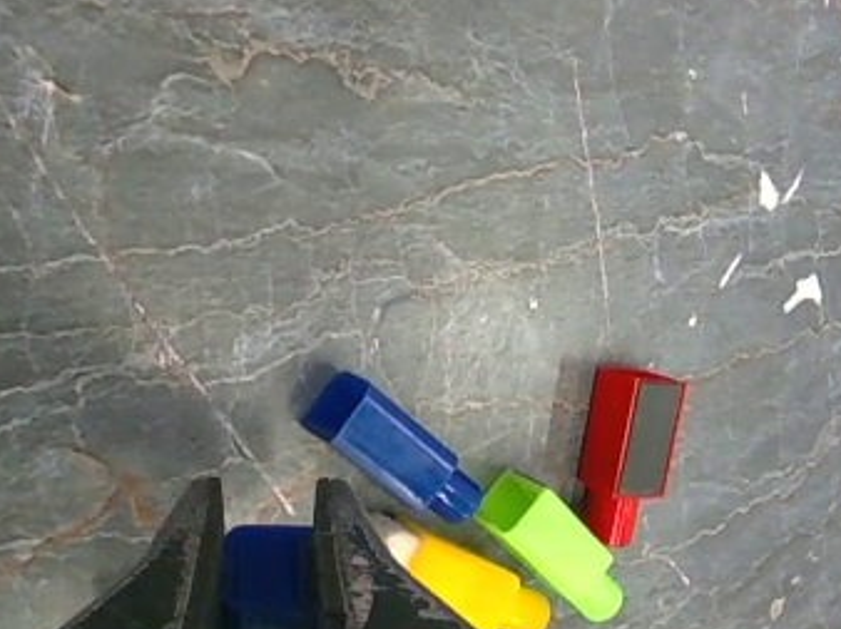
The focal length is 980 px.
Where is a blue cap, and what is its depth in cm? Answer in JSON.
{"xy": [267, 627], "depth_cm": 12.8}
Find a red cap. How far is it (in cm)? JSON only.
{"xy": [630, 446], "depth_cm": 17.8}
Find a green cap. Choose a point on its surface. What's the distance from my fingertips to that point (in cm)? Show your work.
Where the fingertips would meet: at (271, 502), depth ≈ 14.9 cm
Green cap: at (553, 543), depth ≈ 17.5 cm
Forward = object depth - fingertip depth = 17.5 - 14.9 = 2.6 cm
Right of the fingertips ≈ 5.0 cm
Down from the fingertips ≈ 1.1 cm
Straight-line distance = sqrt(forward^2 + right^2 + down^2) = sqrt(2.6^2 + 5.0^2 + 1.1^2) = 5.7 cm
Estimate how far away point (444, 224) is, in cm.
16.8
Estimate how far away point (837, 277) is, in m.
0.21
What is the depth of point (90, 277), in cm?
14.7
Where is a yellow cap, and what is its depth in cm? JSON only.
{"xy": [469, 580], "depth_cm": 17.0}
